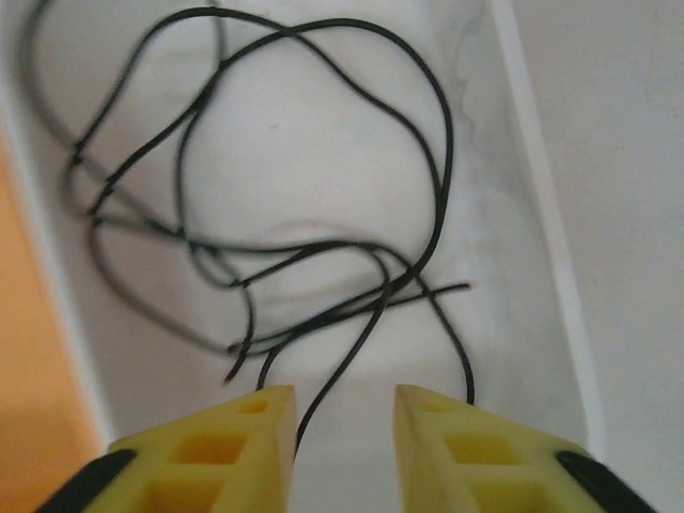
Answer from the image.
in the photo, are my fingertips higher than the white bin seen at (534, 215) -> No
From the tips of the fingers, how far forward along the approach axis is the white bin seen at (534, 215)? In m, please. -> Approx. 0.049 m
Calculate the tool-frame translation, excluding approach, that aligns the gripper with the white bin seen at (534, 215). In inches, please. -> 2.2 in right, 1.1 in up
